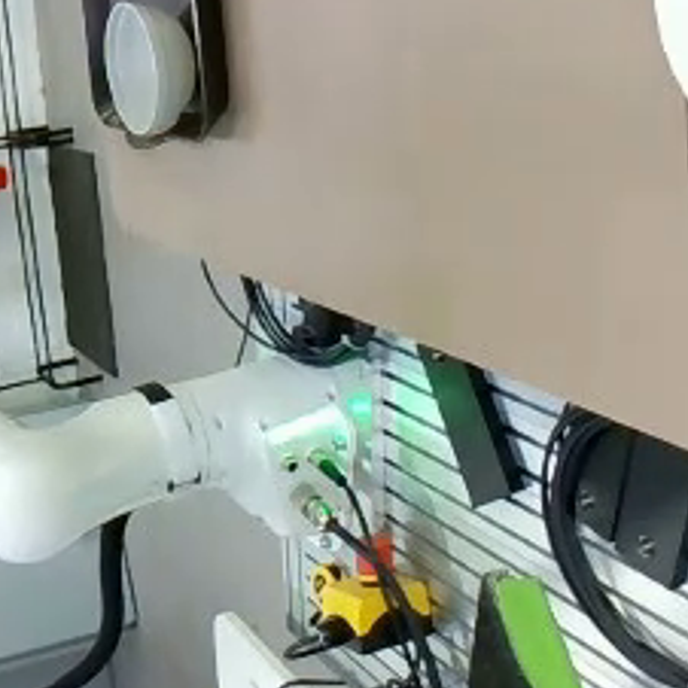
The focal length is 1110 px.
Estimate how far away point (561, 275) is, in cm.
54.4
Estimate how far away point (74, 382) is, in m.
4.583
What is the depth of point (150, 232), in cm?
109.0
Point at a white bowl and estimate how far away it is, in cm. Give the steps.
Location: (147, 44)
Edges: (150, 7), (150, 135)
Size in the image = 135 - 7 = 128 px
Real size ~ 10.7 cm
Distance from the camera = focal length * real size / size in the image = 1110 * 10.7 / 128 = 92.8 cm
